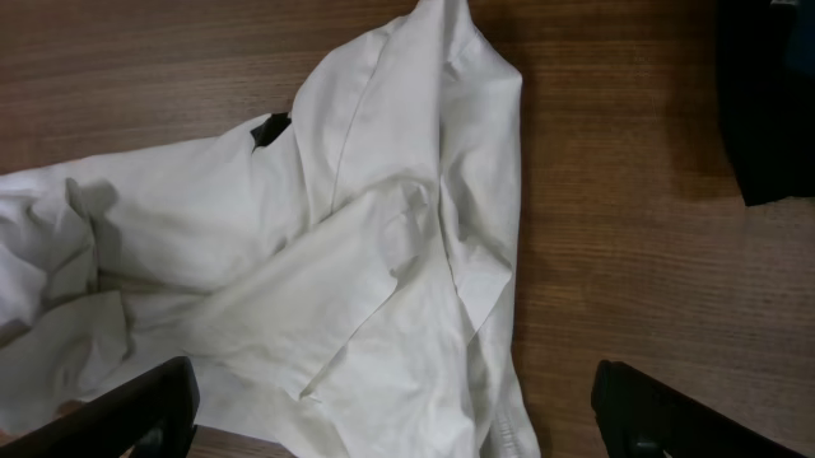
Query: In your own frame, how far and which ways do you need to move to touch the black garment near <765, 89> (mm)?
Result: 161 to the right, 51 up and 122 forward
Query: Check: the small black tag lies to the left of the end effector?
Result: yes
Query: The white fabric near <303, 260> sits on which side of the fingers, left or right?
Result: left
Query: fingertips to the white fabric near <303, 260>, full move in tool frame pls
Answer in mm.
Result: 61 to the left, 49 down and 145 forward
